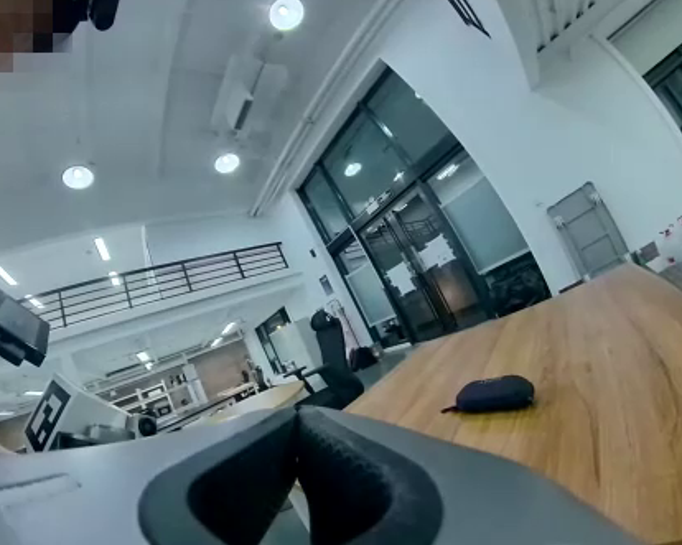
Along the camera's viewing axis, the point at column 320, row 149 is 4.563 m out.
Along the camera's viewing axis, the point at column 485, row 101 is 2.605 m out.
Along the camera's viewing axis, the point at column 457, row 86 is 2.755 m out.
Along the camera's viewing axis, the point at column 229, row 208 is 5.386 m out.
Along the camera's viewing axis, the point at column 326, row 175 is 4.891 m out.
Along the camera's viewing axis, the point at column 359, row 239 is 4.741 m out.
